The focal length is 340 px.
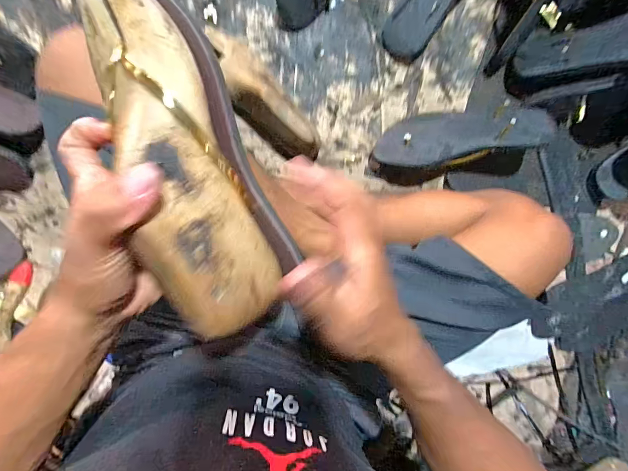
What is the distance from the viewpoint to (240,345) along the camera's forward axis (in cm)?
35.8

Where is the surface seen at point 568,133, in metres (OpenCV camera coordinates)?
(0.408, -0.163, 0.547)

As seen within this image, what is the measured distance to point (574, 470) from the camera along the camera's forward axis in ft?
2.15

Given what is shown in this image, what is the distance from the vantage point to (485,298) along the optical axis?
1.289ft

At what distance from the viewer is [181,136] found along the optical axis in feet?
0.69

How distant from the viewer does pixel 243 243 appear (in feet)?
0.77

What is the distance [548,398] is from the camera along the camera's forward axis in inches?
25.35

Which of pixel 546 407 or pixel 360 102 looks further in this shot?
pixel 546 407

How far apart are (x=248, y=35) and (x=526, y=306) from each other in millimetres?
538

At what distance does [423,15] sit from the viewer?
0.52m

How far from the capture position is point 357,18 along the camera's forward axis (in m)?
0.54

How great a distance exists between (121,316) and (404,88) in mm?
526

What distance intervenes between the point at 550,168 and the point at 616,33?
0.651ft

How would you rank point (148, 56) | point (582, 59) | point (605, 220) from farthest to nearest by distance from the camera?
point (605, 220) → point (582, 59) → point (148, 56)

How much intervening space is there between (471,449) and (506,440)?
40 millimetres

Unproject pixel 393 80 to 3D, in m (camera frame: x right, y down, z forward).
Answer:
(0.130, -0.255, 0.560)

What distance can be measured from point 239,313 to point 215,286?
29mm

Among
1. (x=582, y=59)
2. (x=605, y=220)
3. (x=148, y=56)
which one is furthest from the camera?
(x=605, y=220)

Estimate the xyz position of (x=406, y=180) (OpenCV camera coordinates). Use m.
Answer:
(0.156, -0.092, 0.573)

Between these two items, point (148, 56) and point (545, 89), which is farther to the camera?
point (545, 89)

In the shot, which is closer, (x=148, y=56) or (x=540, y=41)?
(x=148, y=56)

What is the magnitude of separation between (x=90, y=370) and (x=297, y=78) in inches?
18.69

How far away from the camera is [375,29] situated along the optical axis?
21.42 inches
